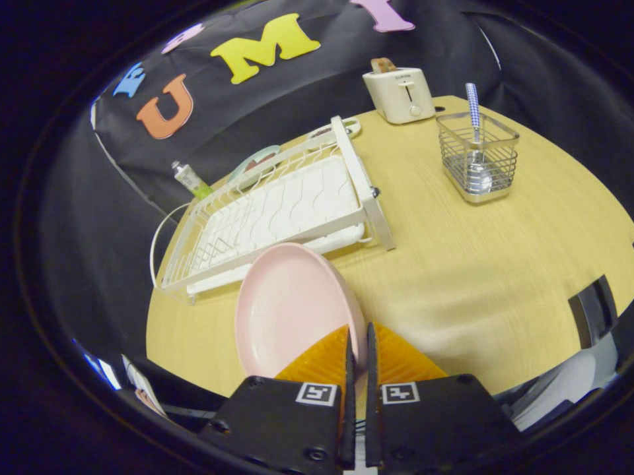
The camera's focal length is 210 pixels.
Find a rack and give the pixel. 276,210
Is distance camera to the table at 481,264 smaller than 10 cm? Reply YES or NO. NO
